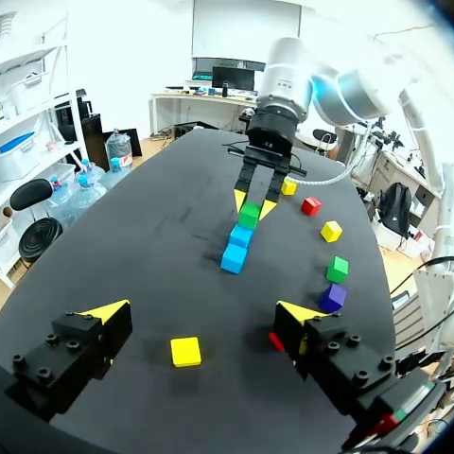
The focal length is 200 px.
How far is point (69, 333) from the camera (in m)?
0.060
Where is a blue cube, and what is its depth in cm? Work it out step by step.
Position in the image: (234, 257)
Opposite edges: (229, 270), (237, 246)
Apparent span = √((237 - 229)² + (270 - 246)²) = 25 px
Actual span ≈ 3.8 cm
Depth = focal length · actual span / apparent span = 200 · 3.8 / 25 = 30.4 cm
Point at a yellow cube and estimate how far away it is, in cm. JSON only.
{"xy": [185, 349], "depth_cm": 19.0}
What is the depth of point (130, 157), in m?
1.986
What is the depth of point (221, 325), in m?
0.239
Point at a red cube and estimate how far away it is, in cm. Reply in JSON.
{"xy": [311, 205], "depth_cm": 39.0}
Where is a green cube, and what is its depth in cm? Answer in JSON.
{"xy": [251, 210], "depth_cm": 31.3}
